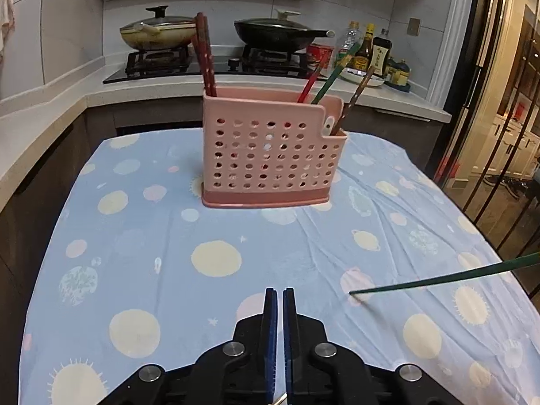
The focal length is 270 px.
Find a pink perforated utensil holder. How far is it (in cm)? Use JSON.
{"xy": [269, 154], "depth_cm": 31.8}
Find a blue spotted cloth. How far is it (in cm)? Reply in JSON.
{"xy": [146, 276], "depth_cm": 25.5}
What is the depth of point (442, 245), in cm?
36.6
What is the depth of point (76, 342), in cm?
18.2
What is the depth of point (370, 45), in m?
1.008
